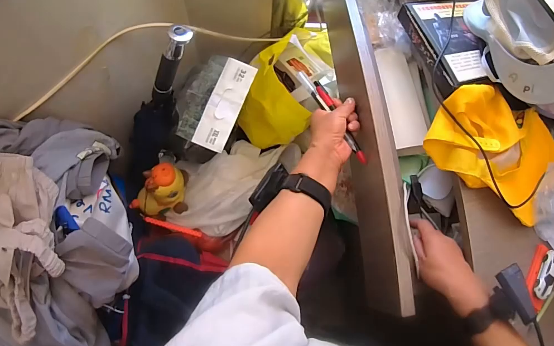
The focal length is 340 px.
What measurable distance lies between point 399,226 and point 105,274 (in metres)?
0.40

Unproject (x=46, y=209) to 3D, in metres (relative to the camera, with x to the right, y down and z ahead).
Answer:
(-0.313, 0.052, 0.387)

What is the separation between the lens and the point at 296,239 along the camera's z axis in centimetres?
36.9

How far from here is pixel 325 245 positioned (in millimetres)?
947

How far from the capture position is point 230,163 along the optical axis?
32.12 inches

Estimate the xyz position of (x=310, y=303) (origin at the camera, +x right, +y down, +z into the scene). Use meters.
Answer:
(0.100, 0.401, 0.998)

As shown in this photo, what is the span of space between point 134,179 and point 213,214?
0.22 m

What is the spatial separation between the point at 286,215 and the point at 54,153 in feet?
1.16

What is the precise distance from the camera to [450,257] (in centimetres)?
36.1

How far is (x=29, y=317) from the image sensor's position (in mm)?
324

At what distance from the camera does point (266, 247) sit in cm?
35.8

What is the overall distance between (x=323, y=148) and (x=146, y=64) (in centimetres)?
41.4

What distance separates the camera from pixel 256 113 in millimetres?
750

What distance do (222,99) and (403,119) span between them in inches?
12.65

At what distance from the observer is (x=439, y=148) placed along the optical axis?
1.344 ft

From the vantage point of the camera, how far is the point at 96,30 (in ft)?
1.52

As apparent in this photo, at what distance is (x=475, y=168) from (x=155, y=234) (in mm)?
707

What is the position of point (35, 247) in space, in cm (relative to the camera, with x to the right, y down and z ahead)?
(-28.1, 9.0, 32.0)
